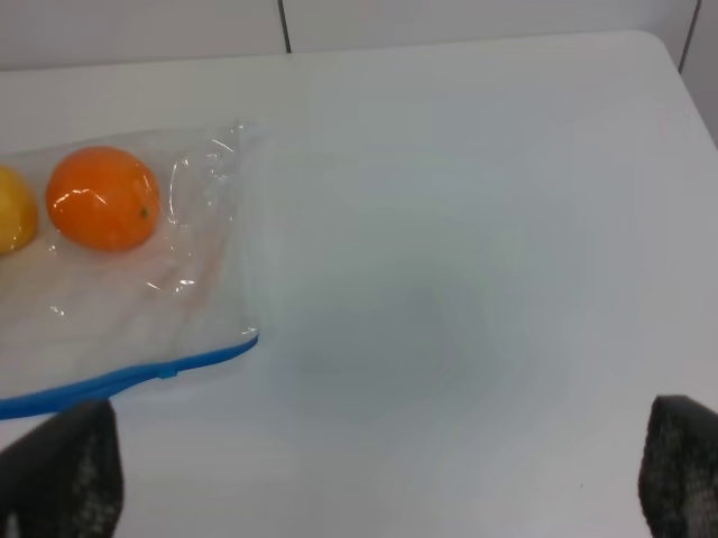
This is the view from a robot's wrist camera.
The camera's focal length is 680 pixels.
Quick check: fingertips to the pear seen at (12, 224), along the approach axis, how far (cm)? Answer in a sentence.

To be level with the pear seen at (12, 224), the gripper must still advance 36.6 centimeters.

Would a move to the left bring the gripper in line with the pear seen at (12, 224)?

Yes

